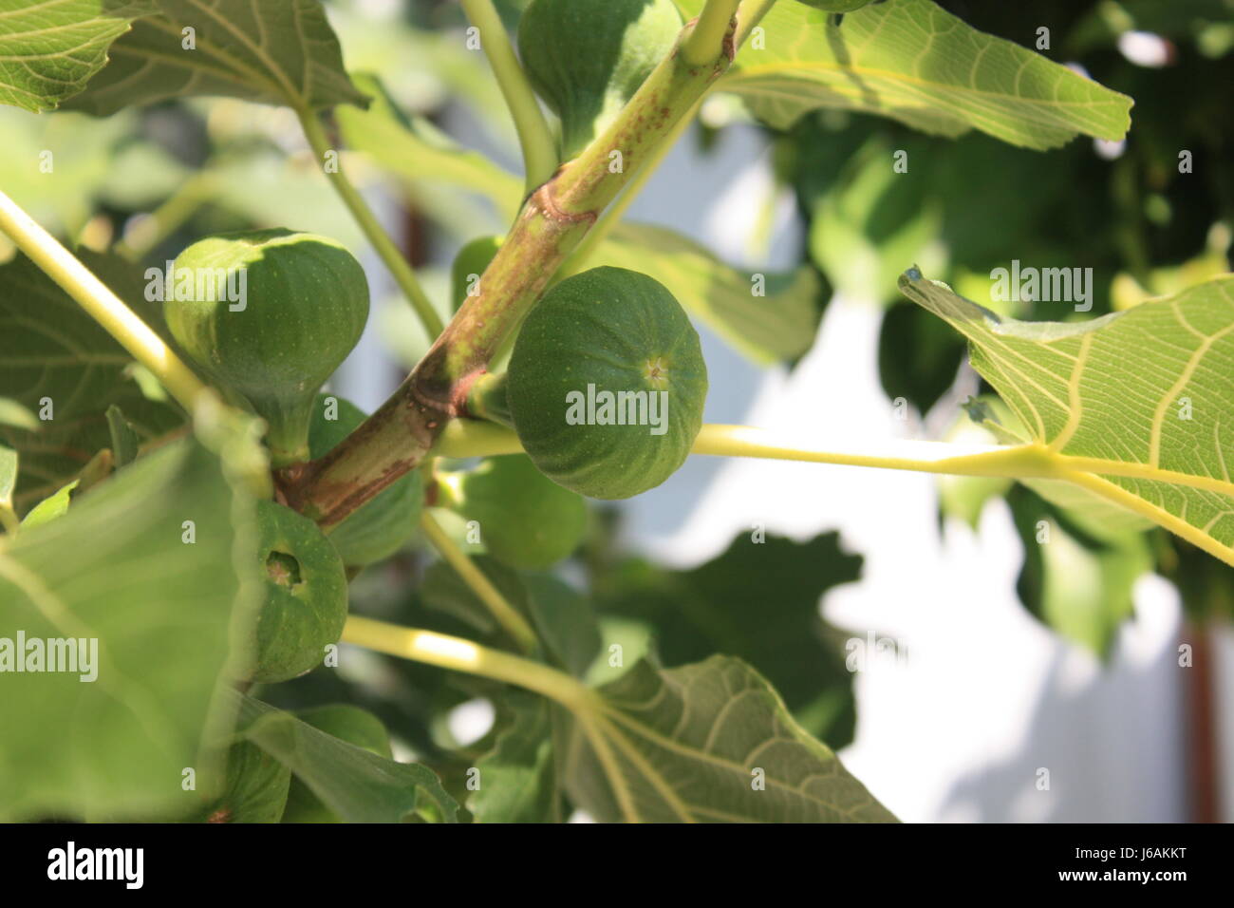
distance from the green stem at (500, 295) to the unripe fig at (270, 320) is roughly 4.0 centimeters
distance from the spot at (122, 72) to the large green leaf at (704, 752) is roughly 19.6 centimeters
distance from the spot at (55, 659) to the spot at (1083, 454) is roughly 20.2 centimeters
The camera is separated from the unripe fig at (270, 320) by 31.9 centimeters.
